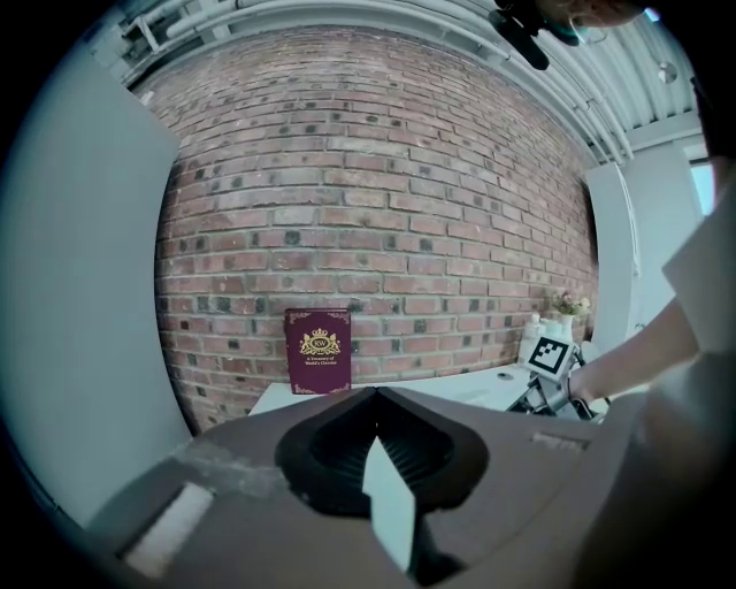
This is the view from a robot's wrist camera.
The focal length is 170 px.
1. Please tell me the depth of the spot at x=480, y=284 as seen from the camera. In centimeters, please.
Approx. 50.7 centimeters.
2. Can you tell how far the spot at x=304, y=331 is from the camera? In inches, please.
Approx. 15.1 inches.
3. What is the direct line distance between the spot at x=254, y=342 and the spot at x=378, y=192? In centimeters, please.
Approx. 53.2 centimeters.
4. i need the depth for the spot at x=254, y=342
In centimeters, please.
Approx. 41.4 centimeters.
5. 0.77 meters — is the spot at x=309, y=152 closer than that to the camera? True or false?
True.
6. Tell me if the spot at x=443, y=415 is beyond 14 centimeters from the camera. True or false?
False.
